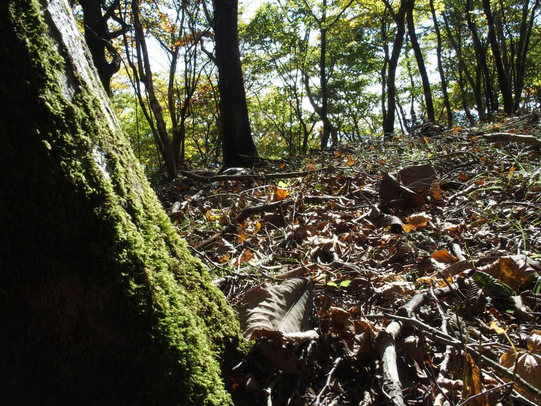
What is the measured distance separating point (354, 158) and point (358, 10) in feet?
51.0

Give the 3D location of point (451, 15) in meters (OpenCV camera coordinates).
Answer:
(10.53, -10.90, 19.77)

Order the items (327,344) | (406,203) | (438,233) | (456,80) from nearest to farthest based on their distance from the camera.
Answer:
(327,344) → (438,233) → (406,203) → (456,80)

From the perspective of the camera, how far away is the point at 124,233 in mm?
1047

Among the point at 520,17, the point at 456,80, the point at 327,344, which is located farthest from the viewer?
the point at 456,80

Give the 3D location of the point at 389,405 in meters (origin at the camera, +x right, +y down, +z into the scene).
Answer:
(0.38, 0.65, 1.09)

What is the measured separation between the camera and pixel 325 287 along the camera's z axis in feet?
6.04

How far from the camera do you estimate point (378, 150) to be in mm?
5227

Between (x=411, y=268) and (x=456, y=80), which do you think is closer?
(x=411, y=268)

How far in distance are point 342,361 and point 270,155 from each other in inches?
908

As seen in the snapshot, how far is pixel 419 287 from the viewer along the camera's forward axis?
1.79m

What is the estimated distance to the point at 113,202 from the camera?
1.05 m

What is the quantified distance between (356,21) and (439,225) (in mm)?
16686

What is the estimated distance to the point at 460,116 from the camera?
26.4 m

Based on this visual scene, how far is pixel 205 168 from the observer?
8.00 meters

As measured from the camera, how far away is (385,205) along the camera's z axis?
299 cm

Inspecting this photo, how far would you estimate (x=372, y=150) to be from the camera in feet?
17.7

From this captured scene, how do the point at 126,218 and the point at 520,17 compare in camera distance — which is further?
the point at 520,17

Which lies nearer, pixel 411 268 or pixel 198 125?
pixel 411 268

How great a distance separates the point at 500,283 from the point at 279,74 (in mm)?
16614

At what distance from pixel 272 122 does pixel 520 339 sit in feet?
69.5

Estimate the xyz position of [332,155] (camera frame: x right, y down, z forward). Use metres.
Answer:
(1.08, -0.83, 5.91)

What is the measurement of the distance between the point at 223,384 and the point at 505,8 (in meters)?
22.2
